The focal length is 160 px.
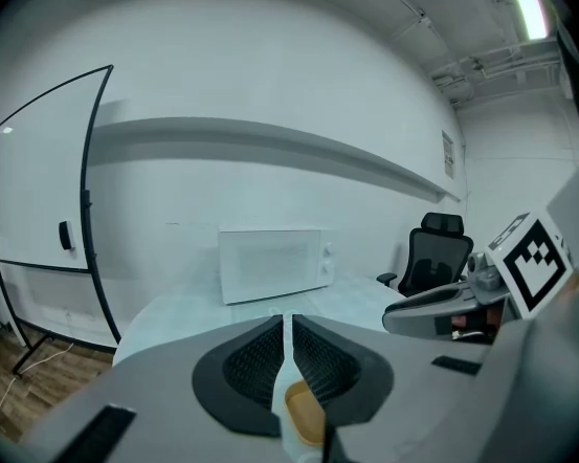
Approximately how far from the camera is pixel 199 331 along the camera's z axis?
34.1cm

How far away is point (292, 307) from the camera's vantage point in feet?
1.65

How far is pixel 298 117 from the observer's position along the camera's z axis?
0.70 meters

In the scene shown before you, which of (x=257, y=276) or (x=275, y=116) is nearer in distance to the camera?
(x=257, y=276)

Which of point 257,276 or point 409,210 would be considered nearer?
point 257,276

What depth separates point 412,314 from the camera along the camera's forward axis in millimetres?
125

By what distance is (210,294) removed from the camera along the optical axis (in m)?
0.53

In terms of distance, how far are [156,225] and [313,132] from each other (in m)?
0.95

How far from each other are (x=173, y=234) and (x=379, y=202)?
1.41 metres

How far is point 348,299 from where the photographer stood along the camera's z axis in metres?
0.56

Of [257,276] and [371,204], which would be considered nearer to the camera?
[257,276]

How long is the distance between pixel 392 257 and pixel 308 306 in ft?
3.87

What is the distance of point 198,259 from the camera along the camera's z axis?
77.5cm

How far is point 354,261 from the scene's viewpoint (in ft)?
3.73

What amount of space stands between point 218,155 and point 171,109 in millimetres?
320

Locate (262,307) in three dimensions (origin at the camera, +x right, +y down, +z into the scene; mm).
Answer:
(-90, 253, 487)

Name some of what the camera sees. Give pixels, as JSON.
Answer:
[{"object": "stand", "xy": [43, 192]}, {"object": "container", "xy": [307, 416]}]

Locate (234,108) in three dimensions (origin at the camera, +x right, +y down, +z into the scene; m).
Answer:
(-0.246, -0.562, 0.595)
